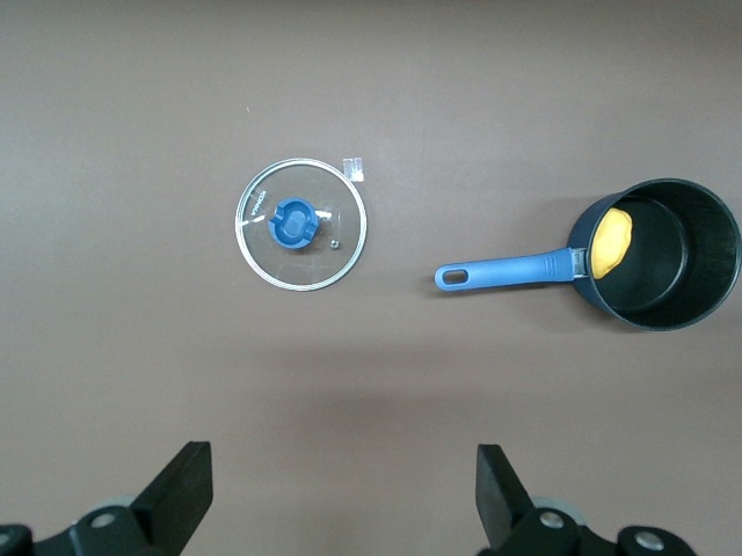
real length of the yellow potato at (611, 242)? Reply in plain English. It's about 84 mm long.
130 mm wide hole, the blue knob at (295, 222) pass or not yes
